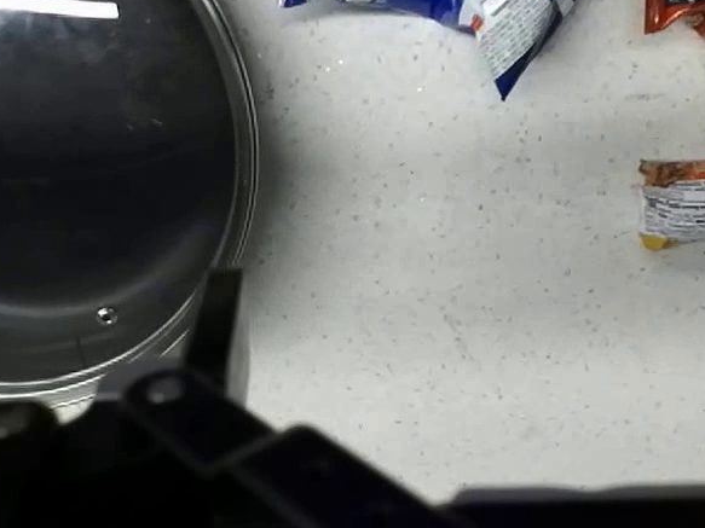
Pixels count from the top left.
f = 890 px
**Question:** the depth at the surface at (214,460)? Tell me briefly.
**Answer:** 0.098 metres from the camera.

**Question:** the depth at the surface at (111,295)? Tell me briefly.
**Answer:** 0.475 metres from the camera.

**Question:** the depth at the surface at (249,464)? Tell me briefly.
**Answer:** 0.094 metres from the camera.

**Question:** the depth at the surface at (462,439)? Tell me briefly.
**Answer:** 0.510 metres from the camera.

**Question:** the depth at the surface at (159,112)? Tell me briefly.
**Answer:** 0.425 metres from the camera.

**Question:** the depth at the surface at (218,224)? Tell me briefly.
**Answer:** 0.430 metres from the camera.

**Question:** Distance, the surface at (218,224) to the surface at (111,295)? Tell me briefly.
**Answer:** Close to 0.087 metres.

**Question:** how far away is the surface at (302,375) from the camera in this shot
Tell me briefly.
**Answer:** Approximately 0.502 metres.

